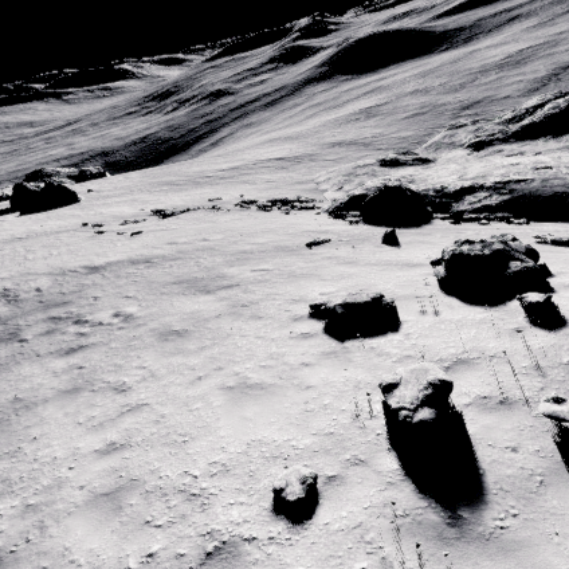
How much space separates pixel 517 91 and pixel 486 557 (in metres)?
68.2

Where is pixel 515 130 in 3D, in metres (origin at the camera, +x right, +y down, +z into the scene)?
(19.61, -13.08, 35.34)

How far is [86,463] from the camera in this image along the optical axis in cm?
699

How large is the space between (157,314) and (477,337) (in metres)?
8.64

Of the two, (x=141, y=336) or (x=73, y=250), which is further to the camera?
(x=73, y=250)

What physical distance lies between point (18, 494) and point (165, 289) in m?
8.21

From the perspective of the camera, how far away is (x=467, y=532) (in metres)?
4.16

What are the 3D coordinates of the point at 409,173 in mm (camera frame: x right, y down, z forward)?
(9788, -8701, 32855)

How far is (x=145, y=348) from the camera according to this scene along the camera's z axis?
10.6m

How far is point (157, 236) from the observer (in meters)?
22.4

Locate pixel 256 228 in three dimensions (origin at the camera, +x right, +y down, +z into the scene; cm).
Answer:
(-139, -291, 2189)

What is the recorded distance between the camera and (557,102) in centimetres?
3533

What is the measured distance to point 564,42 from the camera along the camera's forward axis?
72617 millimetres

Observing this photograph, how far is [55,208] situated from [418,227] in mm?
33192

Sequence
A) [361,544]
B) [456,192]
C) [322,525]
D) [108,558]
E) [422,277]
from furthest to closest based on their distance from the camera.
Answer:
[456,192], [422,277], [108,558], [322,525], [361,544]

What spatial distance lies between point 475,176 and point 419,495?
25103 millimetres

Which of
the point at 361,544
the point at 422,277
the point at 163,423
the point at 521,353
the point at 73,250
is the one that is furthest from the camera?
the point at 73,250

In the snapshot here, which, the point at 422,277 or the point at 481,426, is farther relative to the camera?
the point at 422,277

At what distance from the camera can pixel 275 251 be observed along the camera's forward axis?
16562 millimetres

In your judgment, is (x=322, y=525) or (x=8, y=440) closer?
(x=322, y=525)

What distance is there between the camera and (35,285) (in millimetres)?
17244

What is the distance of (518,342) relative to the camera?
6.72 meters

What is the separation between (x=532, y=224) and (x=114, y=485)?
19324 mm
